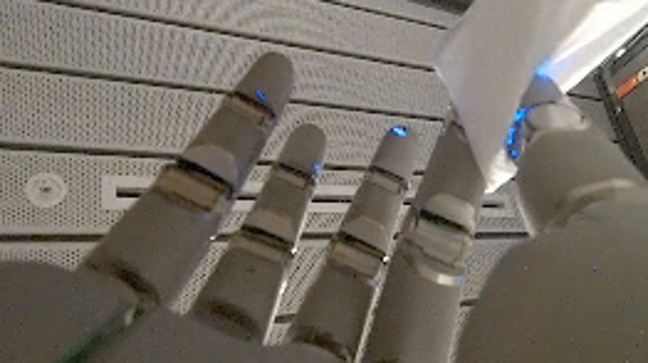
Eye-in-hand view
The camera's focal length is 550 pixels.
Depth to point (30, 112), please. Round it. Seen from the camera, point (30, 112) lies at a depth of 130 centimeters.
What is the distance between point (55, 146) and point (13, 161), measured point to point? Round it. Point (55, 146) and point (13, 161) are 8 centimeters apart.
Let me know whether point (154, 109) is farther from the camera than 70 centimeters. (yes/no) yes
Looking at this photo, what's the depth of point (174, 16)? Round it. Seen from the camera, point (174, 16) lies at a depth of 158 centimeters.
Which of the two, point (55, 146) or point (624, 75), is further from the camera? For point (55, 146) versus point (624, 75), the deeper object is point (624, 75).
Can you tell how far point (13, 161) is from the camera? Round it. Point (13, 161) has a depth from the camera of 123 centimeters.
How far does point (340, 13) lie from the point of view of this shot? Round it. The z-distance from the camera to point (340, 13) is 185 centimeters.
